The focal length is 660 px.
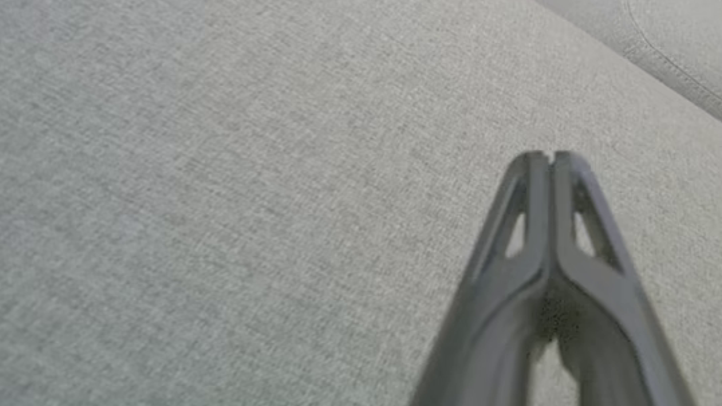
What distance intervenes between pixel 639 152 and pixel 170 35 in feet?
0.662

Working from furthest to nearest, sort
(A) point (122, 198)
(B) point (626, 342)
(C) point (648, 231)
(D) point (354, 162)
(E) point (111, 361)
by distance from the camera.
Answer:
(C) point (648, 231)
(D) point (354, 162)
(A) point (122, 198)
(E) point (111, 361)
(B) point (626, 342)

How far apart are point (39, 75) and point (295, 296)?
9.0cm

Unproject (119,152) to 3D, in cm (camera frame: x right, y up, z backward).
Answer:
(-5.9, 1.4, -18.8)

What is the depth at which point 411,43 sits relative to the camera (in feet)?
0.897

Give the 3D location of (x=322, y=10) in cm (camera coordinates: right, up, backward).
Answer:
(-1.5, 7.6, -26.5)

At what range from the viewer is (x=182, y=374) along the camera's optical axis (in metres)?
0.158

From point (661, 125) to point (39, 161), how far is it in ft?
0.909

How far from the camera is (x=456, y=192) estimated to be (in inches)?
8.72

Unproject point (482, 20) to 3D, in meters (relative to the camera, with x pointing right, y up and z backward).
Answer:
(0.058, 0.090, -0.318)

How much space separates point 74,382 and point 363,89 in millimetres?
129

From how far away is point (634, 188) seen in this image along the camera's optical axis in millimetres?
266

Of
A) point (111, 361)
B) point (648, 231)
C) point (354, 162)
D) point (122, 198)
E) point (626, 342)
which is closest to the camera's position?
point (626, 342)

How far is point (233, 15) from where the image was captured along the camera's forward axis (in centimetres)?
24.2

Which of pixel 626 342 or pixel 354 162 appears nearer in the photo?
pixel 626 342

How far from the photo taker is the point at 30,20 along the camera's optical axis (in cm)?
20.8

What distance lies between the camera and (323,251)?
0.617ft

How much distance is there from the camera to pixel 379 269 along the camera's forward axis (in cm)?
19.0

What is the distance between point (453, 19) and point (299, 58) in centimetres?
10.0

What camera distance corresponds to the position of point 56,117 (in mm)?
189

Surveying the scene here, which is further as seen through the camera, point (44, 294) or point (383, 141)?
point (383, 141)

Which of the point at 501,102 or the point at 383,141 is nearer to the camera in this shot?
the point at 383,141
